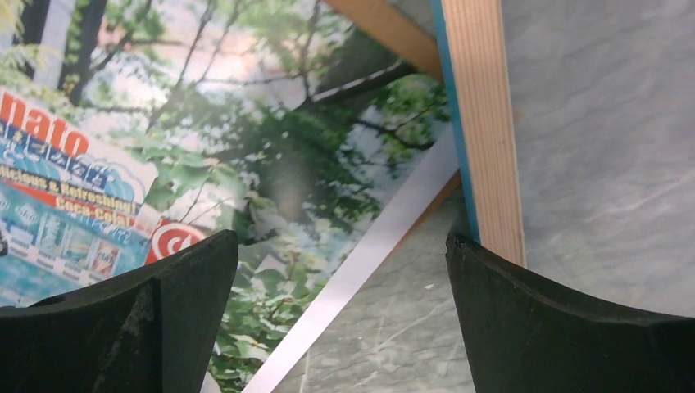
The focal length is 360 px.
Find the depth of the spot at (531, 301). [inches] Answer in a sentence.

The spot at (531, 301) has a depth from the camera of 3.1 inches.

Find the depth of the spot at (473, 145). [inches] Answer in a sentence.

The spot at (473, 145) has a depth from the camera of 4.7 inches.

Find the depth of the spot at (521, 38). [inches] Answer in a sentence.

The spot at (521, 38) has a depth from the camera of 4.6 inches.

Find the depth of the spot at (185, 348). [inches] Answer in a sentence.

The spot at (185, 348) has a depth from the camera of 4.1 inches.

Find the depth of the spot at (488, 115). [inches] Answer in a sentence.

The spot at (488, 115) has a depth from the camera of 4.6 inches.

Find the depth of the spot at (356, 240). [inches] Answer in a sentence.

The spot at (356, 240) has a depth from the camera of 6.1 inches.

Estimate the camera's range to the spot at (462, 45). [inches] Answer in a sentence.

The photo places the spot at (462, 45) at a depth of 4.3 inches.

